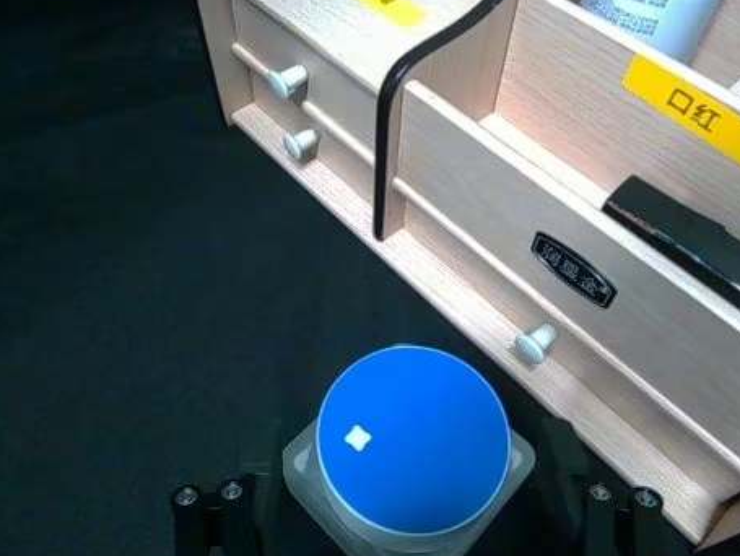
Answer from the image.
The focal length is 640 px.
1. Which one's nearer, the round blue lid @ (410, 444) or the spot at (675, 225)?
the round blue lid @ (410, 444)
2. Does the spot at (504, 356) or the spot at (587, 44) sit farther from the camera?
the spot at (504, 356)
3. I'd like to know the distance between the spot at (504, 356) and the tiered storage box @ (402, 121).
approx. 10 centimeters
